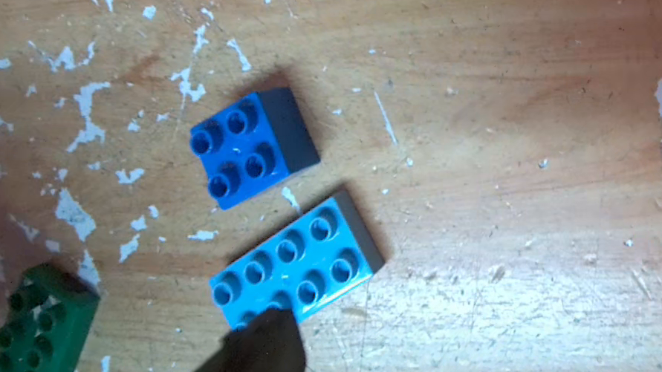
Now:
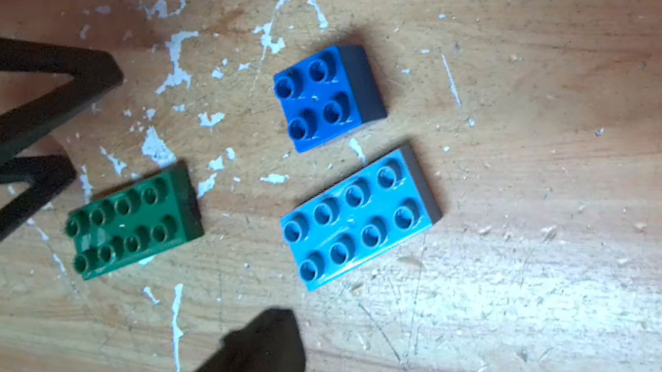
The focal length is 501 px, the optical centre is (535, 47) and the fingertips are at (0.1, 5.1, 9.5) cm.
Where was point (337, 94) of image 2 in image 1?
[259, 145]
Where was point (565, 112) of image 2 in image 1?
[507, 145]
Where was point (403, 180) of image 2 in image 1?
[339, 230]
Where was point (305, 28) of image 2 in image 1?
[227, 72]
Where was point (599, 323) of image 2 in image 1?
[553, 361]
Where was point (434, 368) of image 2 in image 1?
out of view
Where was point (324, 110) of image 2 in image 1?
[246, 163]
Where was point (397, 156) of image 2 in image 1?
[332, 204]
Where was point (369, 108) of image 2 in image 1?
[297, 156]
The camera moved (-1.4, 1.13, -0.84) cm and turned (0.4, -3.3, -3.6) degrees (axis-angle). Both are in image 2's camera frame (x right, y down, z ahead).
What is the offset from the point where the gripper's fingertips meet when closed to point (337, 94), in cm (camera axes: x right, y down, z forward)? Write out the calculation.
Match in image 1: (259, 145)
Lens distortion: small
Without the rotation = (259, 145) rotated by (-0.4, 3.3, 3.6) degrees = (290, 130)
Shift in x = 290 − 337 = -47 px
Pixels from centre = 290 − 535 = -245 px
Depth = (focal length × move right − pixels from centre × move ahead) ÷ shift = (501 × (-1.4) − (-245) × (-0.84)) ÷ (-47) = (-701.4 − 205.8) ÷ (-47) = -907.2 ÷ (-47) = 19.3 cm
Right of the camera = (x − centre x) × depth ÷ focal length = (337 − 535) × 19.3 ÷ 501 = -7.6 cm
Down from the camera = (y − centre y) × depth ÷ focal length = (94 − 47) × 19.3 ÷ 501 = 1.8 cm
Offset = (right, down, depth) − fingertips = (-7.6, 1.8, 19.3) − (0.1, 5.1, 9.5) = (-7.7, -3.3, 9.8) cm
Between the fingers? no
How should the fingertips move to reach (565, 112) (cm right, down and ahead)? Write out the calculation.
Match in image 1: (507, 145)
Lens distortion: small
Without the rotation = (507, 145) rotated by (-0.4, 3.3, 3.6) degrees = (530, 147)
Shift in x = 530 − 565 = -35 px
Pixels from centre = 530 − 535 = -5 px
Depth = (focal length × move right − pixels from centre × move ahead) ÷ shift = (501 × (-1.4) − (-5) × (-0.84)) ÷ (-35) = (-701.4 − 4.2) ÷ (-35) = -705.6 ÷ (-35) = 20.2 cm
Right of the camera ≈ 1.2 cm
Down from the camera ≈ 2.4 cm
Offset = (right, down, depth) − fingertips = (1.2, 2.4, 20.2) − (0.1, 5.1, 9.5) = (1.1, -2.7, 10.7) cm
Between the fingers? no
